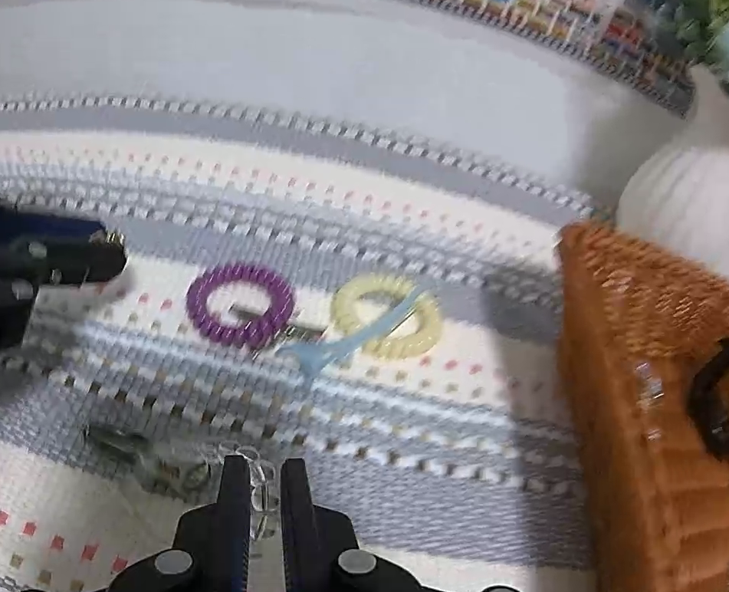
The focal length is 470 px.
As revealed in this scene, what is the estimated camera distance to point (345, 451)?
0.189 m

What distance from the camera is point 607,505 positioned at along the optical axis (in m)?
0.170

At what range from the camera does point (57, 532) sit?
131 mm

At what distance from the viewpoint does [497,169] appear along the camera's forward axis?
1.252 ft

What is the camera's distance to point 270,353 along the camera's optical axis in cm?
21.5

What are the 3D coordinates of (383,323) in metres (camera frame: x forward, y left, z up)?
(0.241, -0.010, -0.014)

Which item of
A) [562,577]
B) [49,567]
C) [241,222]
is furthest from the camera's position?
[241,222]

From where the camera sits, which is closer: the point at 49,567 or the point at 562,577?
the point at 49,567

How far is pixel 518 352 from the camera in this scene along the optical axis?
0.254m

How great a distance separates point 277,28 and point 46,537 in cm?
37.0

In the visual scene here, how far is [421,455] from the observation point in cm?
19.6

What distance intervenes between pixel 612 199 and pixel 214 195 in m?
0.352

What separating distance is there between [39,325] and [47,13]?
0.321 meters

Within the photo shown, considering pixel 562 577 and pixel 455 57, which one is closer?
pixel 562 577

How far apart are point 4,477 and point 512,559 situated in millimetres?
214

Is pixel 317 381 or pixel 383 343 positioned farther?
pixel 383 343

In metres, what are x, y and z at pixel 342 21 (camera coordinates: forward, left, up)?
(0.325, 0.007, 0.215)

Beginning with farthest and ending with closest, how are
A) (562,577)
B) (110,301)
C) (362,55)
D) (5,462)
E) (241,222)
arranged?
(362,55) → (241,222) → (110,301) → (562,577) → (5,462)

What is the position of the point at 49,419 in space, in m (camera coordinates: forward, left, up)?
(0.162, 0.132, -0.051)

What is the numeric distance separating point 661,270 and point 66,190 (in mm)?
385

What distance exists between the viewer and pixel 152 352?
20.0cm

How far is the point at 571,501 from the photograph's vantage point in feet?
0.640

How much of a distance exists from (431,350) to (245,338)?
0.094m
